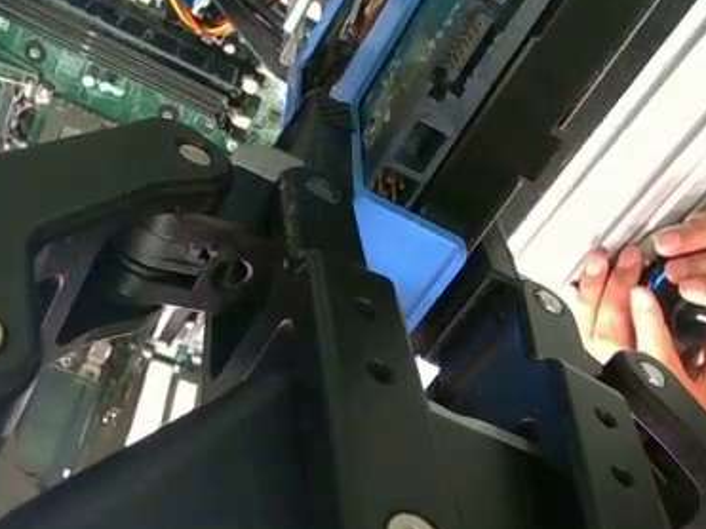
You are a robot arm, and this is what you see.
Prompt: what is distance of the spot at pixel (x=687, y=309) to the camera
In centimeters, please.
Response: 45.7 centimeters, roughly.

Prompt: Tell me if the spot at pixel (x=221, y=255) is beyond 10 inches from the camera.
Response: No

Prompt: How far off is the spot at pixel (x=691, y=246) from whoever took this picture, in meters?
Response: Roughly 0.454 meters from the viewpoint.

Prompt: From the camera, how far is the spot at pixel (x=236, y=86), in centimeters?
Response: 38.2 centimeters.

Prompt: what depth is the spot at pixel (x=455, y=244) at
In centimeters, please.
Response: Approximately 12.1 centimeters.

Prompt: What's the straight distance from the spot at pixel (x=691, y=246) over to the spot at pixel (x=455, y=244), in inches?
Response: Straight line: 15.0 inches.

